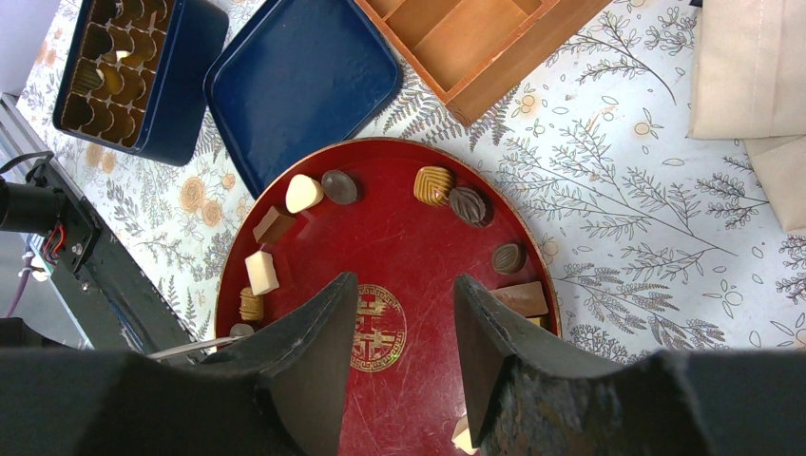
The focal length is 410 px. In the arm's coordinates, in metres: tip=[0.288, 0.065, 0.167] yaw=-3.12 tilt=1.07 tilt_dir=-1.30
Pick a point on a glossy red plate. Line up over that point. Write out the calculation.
Glossy red plate: at (387, 237)
Going straight down, the gripper lands at: (503, 286)
Offset right in the picture ≈ -0.092 m
Offset up in the picture ≈ 0.040 m
Picture right, in the arm's axes = (cos(yaw), sin(yaw)) = (cos(-3.12), sin(-3.12)) = (-1.000, -0.022)
Picture up, in the arm's axes = (-sin(yaw), cos(yaw)) = (0.022, -1.000)
Move = offset right × picture right + offset up × picture up = -0.092 × (-1.000, -0.022) + 0.040 × (0.022, -1.000) = (0.093, -0.038) m
Target = tip + move = (0.288, 0.065) + (0.093, -0.038) = (0.381, 0.027) m
Length of the move = √(0.093² + (-0.038)²) = 0.100 m
Lined up before moving (within 0.02 m)? 0.100 ≥ 0.02, so no
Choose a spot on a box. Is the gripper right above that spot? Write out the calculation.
Box: at (474, 43)
Going straight down, the gripper lands at: (503, 286)
Offset right in the picture ≈ -0.013 m
Offset up in the picture ≈ 0.187 m
Picture right, in the arm's axes = (cos(yaw), sin(yaw)) = (cos(-3.12), sin(-3.12)) = (-1.000, -0.022)
Picture up, in the arm's axes = (-sin(yaw), cos(yaw)) = (0.022, -1.000)
Move = offset right × picture right + offset up × picture up = -0.013 × (-1.000, -0.022) + 0.187 × (0.022, -1.000) = (0.017, -0.187) m
Target = tip + move = (0.288, 0.065) + (0.017, -0.187) = (0.305, -0.122) m
Length of the move = √(0.017² + (-0.187)²) = 0.188 m
Lined up (within 0.02 m)? 0.188 ≥ 0.02, so no
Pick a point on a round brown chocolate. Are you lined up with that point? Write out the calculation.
Round brown chocolate: at (339, 187)
Going straight down, the gripper lands at: (503, 286)
Offset right in the picture ≈ -0.126 m
Offset up in the picture ≈ 0.082 m
Picture right, in the arm's axes = (cos(yaw), sin(yaw)) = (cos(-3.12), sin(-3.12)) = (-1.000, -0.022)
Picture up, in the arm's axes = (-sin(yaw), cos(yaw)) = (0.022, -1.000)
Move = offset right × picture right + offset up × picture up = -0.126 × (-1.000, -0.022) + 0.082 × (0.022, -1.000) = (0.128, -0.079) m
Target = tip + move = (0.288, 0.065) + (0.128, -0.079) = (0.416, -0.014) m
Length of the move = √(0.128² + (-0.079)²) = 0.150 m
Lined up (within 0.02 m)? 0.150 ≥ 0.02, so no
